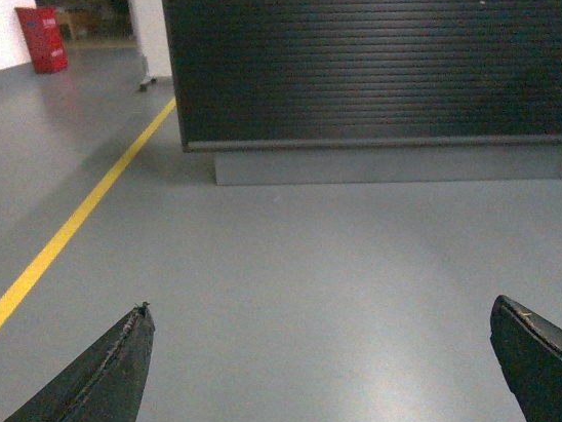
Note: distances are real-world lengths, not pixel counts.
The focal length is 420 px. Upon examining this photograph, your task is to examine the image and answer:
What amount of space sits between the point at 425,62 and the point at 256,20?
1.750 ft

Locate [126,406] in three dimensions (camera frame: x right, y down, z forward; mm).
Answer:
(-32, 41, 84)

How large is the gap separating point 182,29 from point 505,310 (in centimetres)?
136.5

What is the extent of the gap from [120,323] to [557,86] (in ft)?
5.195

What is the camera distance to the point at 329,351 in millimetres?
817

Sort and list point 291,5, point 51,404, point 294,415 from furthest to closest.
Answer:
point 291,5
point 294,415
point 51,404

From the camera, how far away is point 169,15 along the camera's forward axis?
1.275 meters

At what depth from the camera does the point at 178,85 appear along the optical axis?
1373mm

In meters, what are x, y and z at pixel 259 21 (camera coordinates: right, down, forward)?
(-0.063, -0.566, 1.258)

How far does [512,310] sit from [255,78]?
1.324 m

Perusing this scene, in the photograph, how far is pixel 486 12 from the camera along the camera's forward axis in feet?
4.030

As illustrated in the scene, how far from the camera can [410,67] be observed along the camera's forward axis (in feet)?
4.293

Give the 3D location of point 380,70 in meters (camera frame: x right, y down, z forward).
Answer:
(0.311, -0.439, 1.311)

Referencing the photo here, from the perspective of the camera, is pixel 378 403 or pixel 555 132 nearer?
pixel 378 403

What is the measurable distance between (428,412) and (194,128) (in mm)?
1104

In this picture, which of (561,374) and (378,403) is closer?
(561,374)

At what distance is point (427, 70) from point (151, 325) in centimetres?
139.1

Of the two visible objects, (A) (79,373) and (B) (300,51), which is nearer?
(A) (79,373)

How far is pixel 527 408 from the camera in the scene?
0.084 meters

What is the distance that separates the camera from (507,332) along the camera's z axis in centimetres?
9.0

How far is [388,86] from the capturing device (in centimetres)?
133.1

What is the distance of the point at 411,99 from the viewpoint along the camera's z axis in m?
1.353

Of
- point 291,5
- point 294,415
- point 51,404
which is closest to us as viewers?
point 51,404
